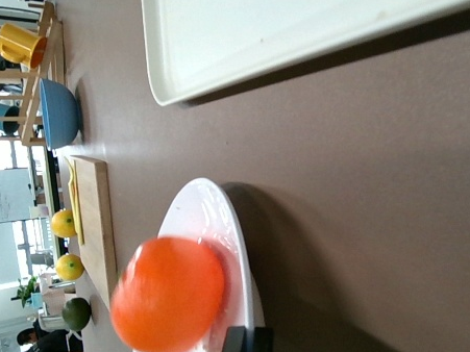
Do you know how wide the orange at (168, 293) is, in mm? Approximately 59 mm.
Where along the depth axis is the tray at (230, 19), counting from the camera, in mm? About 224 mm.
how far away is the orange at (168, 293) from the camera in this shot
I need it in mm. The orange at (168, 293) sits about 219 mm away.
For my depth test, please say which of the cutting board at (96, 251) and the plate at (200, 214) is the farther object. The more distant is the cutting board.
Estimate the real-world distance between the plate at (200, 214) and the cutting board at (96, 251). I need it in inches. Looks like 20.2 in.
